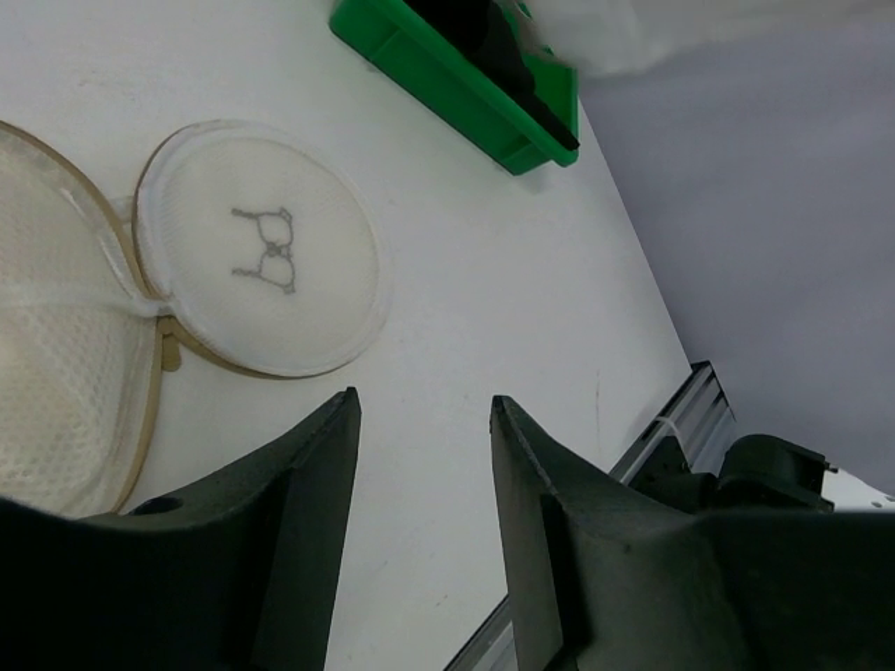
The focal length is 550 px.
Determine the axial distance between the fingertips and the green tray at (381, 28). (in mm) Tell me briefly. About 346 mm along the axis.
How far is the green tray laterally from where the fingertips are, in mm? Tell me briefly. 46 mm left to line up with the green tray.
